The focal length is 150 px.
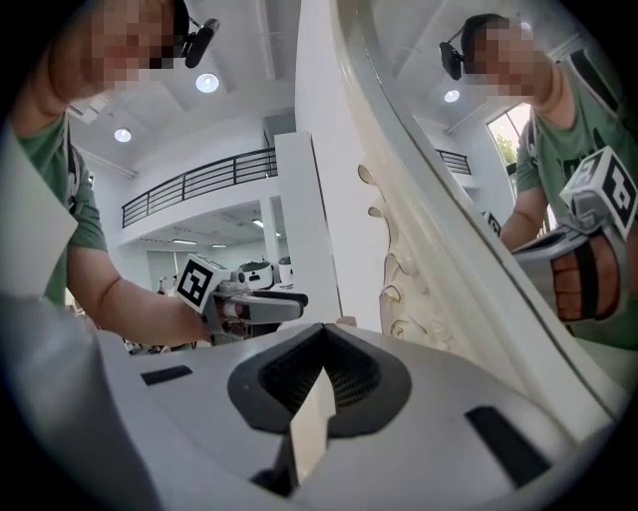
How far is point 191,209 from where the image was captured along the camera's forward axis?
2.842 metres

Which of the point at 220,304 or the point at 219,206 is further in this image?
the point at 219,206

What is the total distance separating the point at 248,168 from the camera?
3.041 m

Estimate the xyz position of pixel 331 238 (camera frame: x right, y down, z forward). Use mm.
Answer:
(60, -82, 863)

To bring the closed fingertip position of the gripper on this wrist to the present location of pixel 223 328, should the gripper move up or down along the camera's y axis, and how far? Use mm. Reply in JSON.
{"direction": "down", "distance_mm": 53}

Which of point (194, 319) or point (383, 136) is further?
point (194, 319)

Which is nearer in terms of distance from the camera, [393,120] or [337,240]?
[393,120]

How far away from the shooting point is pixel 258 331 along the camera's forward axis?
8.32 inches

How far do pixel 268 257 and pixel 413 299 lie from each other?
297.6 centimetres

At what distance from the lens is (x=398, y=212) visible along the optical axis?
0.139 meters

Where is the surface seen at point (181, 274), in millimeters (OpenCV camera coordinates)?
(-204, 33, 173)

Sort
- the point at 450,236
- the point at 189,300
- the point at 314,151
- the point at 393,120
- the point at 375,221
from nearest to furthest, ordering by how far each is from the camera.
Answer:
the point at 450,236
the point at 393,120
the point at 189,300
the point at 375,221
the point at 314,151

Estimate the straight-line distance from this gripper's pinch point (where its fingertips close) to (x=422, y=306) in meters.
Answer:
0.114

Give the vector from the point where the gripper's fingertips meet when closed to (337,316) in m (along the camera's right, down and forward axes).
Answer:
(0.110, 0.353, 0.792)

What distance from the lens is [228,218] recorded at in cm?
350.3

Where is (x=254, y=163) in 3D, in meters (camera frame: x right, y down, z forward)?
(-1.552, -2.083, 3.062)

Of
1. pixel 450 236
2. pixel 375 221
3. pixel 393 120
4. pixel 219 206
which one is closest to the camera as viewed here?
pixel 450 236

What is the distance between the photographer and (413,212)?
4.54 inches

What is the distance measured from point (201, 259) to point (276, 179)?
10.883 ft

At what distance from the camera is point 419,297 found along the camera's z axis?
0.456ft

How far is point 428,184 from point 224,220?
442.8 cm

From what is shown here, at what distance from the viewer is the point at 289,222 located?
35.00 inches

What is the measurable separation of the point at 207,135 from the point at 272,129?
1860mm

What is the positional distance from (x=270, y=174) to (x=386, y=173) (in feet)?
11.891

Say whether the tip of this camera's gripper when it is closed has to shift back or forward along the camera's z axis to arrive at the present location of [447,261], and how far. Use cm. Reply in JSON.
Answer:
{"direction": "back", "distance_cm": 1.9}

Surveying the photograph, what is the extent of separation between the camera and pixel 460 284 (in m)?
0.078

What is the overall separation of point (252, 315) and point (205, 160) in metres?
4.693
